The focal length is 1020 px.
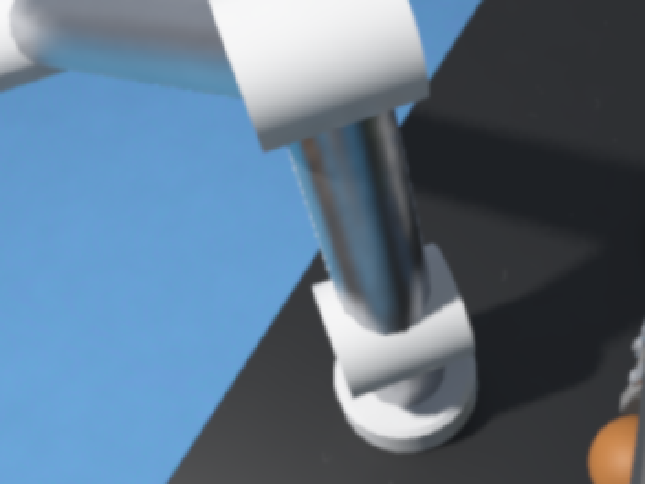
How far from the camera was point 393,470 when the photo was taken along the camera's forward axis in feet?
2.265

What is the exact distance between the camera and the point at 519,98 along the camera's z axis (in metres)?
0.838

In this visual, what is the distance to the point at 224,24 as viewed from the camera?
1.435 ft

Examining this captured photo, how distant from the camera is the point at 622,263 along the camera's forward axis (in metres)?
0.742

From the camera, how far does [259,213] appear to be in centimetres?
173.0

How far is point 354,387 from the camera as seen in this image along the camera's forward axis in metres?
0.606

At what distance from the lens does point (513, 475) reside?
673mm

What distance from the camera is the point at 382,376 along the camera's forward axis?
23.86 inches

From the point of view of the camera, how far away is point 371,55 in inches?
17.21
